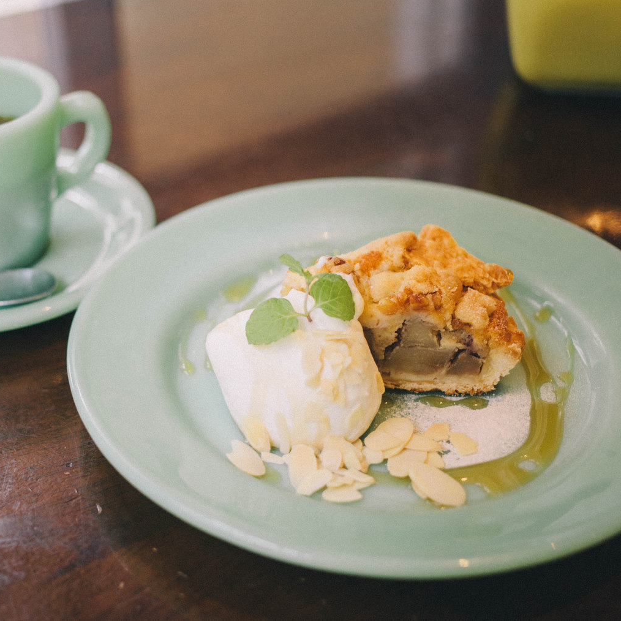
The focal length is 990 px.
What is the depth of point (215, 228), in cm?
42.1
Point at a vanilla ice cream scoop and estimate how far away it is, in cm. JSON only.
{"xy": [298, 379], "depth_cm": 34.6}
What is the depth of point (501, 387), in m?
0.37
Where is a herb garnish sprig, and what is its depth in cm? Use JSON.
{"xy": [285, 312], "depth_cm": 34.8}
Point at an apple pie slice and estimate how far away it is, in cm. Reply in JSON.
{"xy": [429, 312], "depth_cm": 37.5}
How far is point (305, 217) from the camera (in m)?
0.43
